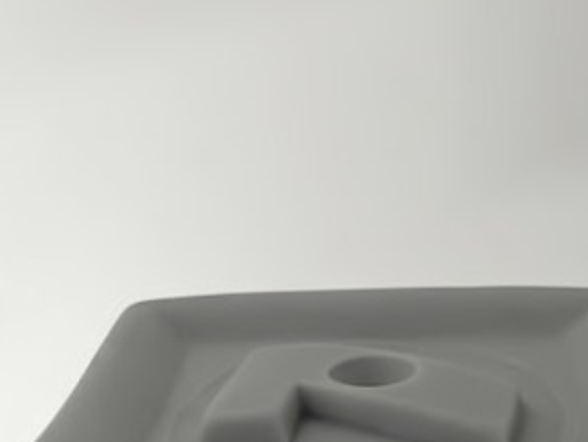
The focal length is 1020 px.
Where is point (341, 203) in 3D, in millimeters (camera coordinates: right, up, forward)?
(9, 3, 200)

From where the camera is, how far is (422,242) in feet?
0.66

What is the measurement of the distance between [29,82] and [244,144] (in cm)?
4.1

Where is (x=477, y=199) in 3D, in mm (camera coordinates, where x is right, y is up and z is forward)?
(36, 4, 197)

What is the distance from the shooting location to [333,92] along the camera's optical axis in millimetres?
196

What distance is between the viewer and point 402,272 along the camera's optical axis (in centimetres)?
20.2

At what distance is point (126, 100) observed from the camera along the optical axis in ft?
0.66

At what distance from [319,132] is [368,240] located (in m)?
0.02

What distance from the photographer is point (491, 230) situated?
0.20 metres

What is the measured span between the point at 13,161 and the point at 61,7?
31 mm

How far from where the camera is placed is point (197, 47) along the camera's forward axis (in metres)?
0.20

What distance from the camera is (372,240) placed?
201 mm

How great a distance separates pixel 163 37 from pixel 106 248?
43 millimetres

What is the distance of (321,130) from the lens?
198 millimetres

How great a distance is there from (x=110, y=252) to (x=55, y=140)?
2.4cm

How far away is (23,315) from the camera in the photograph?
8.35 inches

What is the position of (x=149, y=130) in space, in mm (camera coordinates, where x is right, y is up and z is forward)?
(-27, 17, 201)
